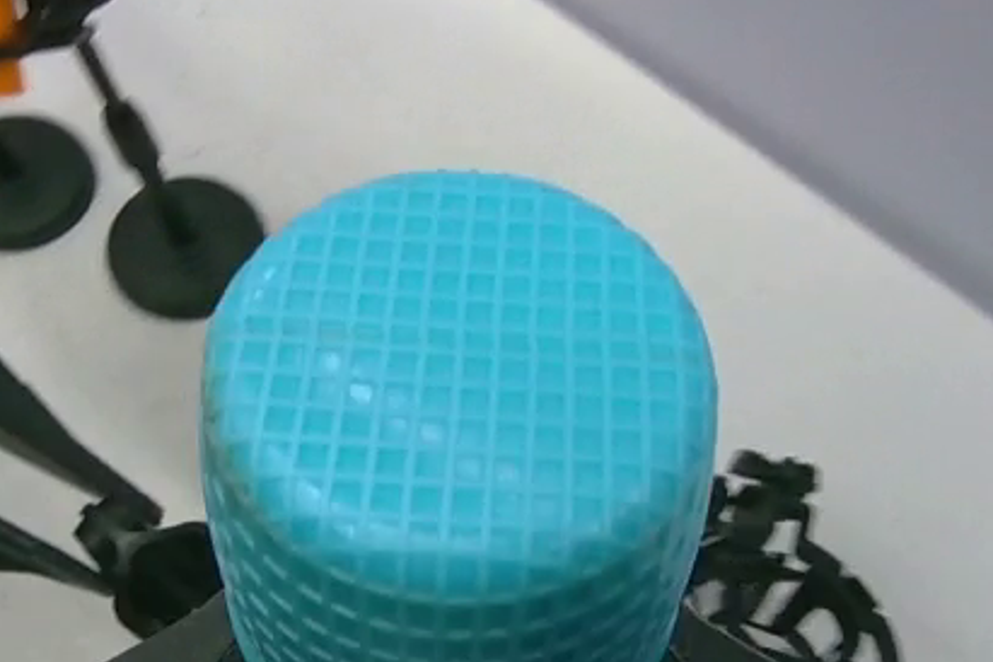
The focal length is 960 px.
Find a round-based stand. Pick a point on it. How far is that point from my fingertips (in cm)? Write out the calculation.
Where the fingertips would meet: pixel (452, 561), depth ≈ 14.9 cm
Round-based stand: pixel (177, 276), depth ≈ 64.1 cm
Forward = object depth - fingertip depth = 64.1 - 14.9 = 49.2 cm
Right of the fingertips ≈ -19.5 cm
Down from the fingertips ≈ -13.0 cm
Total distance = √(forward² + right² + down²) = √(49.2² + (-19.5)² + (-13.0)²) = 54.5 cm
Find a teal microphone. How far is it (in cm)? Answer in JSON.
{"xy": [462, 385], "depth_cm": 7.6}
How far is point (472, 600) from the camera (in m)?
0.071
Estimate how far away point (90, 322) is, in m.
0.644
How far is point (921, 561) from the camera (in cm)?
59.5
